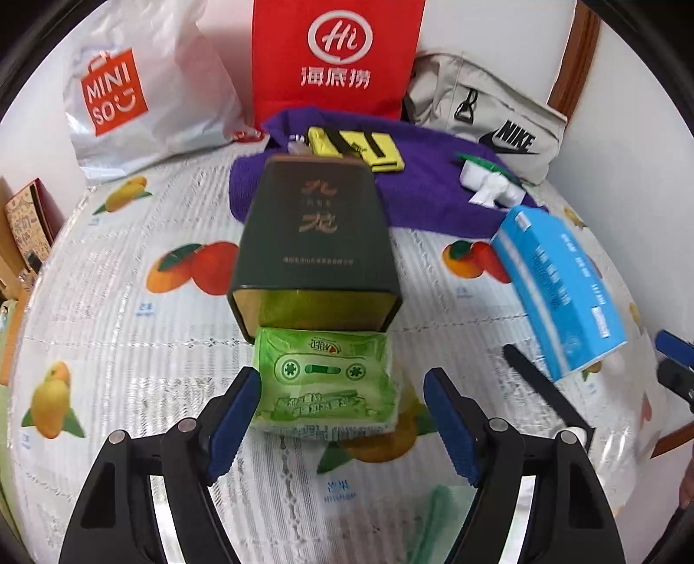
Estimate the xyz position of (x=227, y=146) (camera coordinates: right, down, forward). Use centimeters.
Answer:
(-15.4, -20.6, 28.8)

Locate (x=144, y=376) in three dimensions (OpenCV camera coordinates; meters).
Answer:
(-0.125, 0.048, 0.129)

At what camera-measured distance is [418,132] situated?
329mm

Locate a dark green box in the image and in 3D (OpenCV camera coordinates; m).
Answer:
[314,230], at (-0.014, -0.034, 0.126)

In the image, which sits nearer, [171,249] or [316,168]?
[316,168]

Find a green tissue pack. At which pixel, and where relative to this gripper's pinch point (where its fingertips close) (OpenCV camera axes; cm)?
(325,382), offset (-0.8, 0.3, -1.0)

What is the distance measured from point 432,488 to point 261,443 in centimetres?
9.9

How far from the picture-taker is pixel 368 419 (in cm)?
11.9

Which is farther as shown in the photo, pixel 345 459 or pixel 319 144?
pixel 319 144

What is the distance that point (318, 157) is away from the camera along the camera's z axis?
0.551 ft

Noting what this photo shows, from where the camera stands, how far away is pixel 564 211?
14.54 inches

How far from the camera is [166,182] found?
235 millimetres

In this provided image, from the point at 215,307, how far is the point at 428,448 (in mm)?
160

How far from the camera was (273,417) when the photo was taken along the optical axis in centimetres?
11.3

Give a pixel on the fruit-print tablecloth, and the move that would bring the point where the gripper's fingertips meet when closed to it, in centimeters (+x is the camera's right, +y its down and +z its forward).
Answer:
(130, 347), offset (-14.4, -0.3, 0.7)

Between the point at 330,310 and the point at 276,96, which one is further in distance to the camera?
the point at 276,96

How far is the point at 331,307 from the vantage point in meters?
0.122

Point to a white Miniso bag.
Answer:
(143,87)

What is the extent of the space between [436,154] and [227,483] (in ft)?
1.430

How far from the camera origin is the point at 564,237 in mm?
180

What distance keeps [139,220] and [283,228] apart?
0.195 metres

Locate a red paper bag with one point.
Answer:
(338,57)
